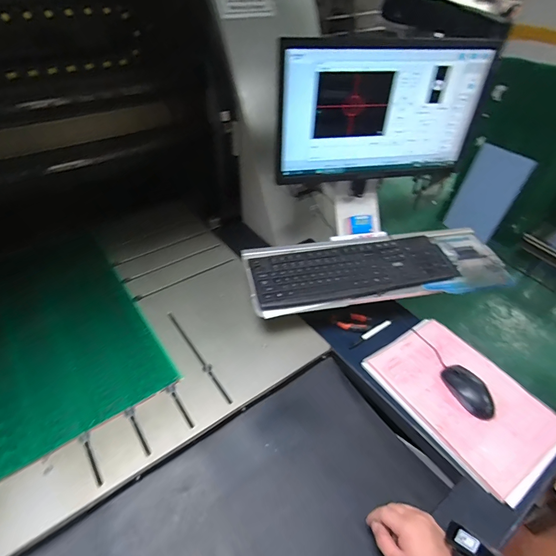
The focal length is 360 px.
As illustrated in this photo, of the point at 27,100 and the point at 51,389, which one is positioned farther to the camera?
the point at 27,100

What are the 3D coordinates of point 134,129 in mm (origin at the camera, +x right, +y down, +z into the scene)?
(-428, -444, 1074)

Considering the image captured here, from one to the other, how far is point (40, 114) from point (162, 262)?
1.637 ft

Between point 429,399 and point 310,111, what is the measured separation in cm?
59.5

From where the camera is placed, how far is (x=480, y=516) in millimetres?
561

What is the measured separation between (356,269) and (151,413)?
1.633 feet

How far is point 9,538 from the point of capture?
0.504m

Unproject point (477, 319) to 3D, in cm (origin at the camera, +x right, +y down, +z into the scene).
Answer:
(109.9, 23.0, 198.2)

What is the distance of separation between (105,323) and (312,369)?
1.533ft

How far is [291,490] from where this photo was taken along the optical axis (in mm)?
609

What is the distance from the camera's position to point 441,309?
195.7cm

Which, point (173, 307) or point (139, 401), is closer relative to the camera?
point (139, 401)

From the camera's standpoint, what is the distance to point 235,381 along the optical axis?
2.318 feet

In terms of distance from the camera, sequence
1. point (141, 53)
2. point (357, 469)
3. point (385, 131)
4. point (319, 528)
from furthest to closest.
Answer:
point (141, 53) → point (385, 131) → point (357, 469) → point (319, 528)

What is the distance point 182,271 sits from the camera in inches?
38.89

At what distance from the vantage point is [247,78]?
35.69 inches

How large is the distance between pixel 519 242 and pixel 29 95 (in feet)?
8.044

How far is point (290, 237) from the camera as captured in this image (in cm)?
105.5

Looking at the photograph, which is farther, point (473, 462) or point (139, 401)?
point (139, 401)

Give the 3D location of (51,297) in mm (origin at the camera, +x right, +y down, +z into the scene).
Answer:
(-545, 47, 870)

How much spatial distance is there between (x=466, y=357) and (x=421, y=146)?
1.515 ft

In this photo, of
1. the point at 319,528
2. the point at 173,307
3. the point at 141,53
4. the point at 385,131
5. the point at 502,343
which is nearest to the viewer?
the point at 319,528

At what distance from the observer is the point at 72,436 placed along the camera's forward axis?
2.035 ft
